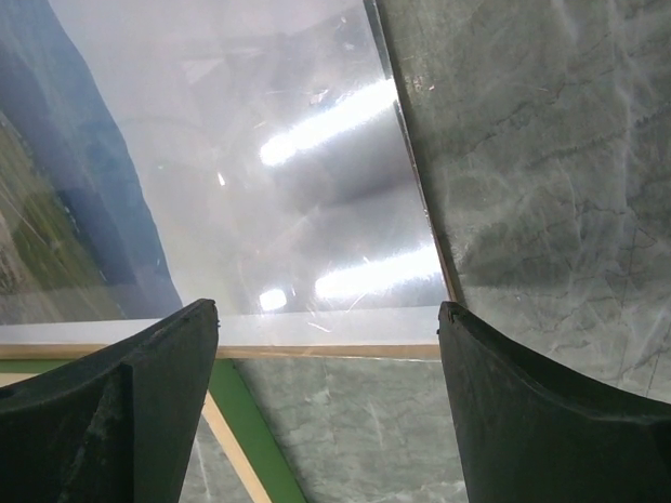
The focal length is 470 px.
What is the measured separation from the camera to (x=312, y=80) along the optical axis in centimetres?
14.3

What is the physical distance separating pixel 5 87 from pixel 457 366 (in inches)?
8.64

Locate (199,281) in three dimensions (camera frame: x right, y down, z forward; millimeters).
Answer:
(-60, 13, 210)

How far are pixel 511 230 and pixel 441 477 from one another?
0.128 metres

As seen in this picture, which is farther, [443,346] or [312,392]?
[312,392]

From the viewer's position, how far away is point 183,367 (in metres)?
0.118

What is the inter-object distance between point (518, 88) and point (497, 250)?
49mm

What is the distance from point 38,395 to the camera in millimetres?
74

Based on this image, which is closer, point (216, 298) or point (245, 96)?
point (245, 96)

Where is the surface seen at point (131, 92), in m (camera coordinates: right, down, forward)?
(-0.076, -0.059, 0.175)

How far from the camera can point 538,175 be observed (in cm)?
13.1

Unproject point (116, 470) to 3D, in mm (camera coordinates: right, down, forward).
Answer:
(-39, 39, 85)

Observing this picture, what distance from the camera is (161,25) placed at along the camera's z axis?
15.6 cm

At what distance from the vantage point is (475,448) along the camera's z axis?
10.6cm

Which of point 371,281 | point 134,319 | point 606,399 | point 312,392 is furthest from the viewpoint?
point 134,319

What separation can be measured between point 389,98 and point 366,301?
0.074 meters

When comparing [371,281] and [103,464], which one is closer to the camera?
[103,464]

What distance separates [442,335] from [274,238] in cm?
7.3

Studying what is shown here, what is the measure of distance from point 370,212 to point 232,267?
71 millimetres

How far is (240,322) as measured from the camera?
8.35 inches

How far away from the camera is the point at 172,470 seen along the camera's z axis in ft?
0.368

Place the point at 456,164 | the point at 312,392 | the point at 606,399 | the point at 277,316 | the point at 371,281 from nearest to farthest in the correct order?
1. the point at 606,399
2. the point at 456,164
3. the point at 371,281
4. the point at 277,316
5. the point at 312,392

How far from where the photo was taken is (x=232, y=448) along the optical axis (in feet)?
0.784
